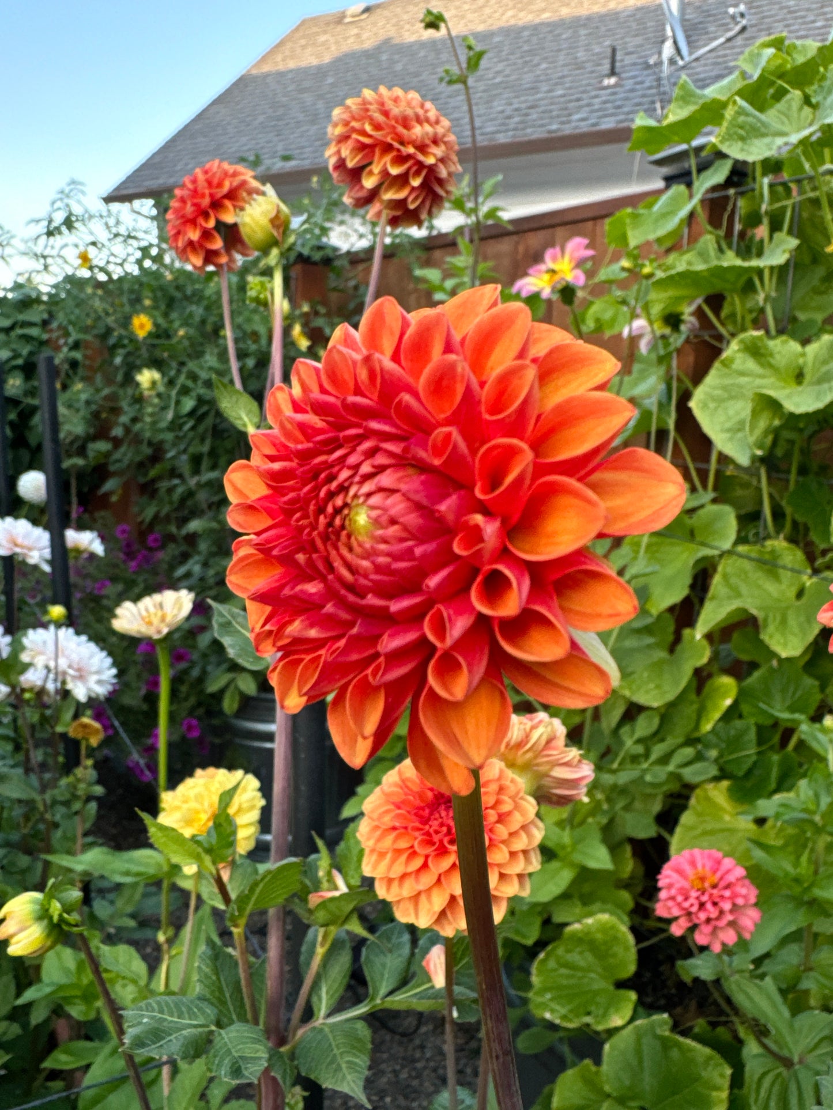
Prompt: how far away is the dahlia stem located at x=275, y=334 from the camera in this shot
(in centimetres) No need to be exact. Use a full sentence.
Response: Relative to the camera, the dahlia stem located at x=275, y=334 sits at a depth of 73 centimetres.

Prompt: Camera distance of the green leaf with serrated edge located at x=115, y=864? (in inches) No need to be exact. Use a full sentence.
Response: The green leaf with serrated edge located at x=115, y=864 appears at a camera distance of 28 inches.

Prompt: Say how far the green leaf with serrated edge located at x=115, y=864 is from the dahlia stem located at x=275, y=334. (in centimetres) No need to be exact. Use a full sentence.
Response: The actual distance between the green leaf with serrated edge located at x=115, y=864 and the dahlia stem located at x=275, y=334 is close to 30 centimetres.

